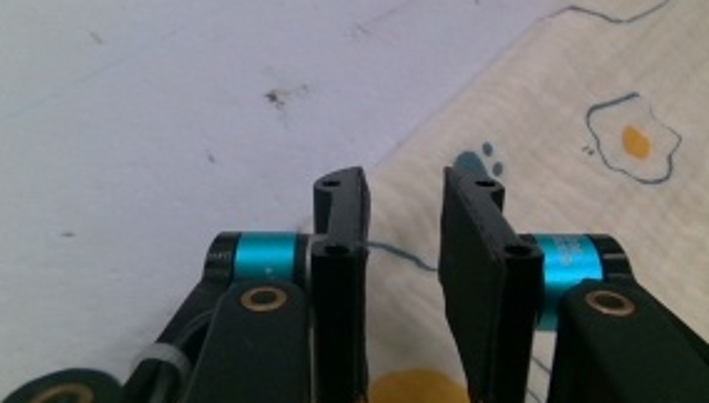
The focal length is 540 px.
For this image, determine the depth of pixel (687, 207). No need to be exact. Depth: 151 millimetres.
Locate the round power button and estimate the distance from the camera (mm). No round power button in view, so I can't say.
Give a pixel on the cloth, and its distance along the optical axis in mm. (695, 140), 169 millimetres
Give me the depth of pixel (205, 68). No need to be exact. I'd say 161 millimetres.
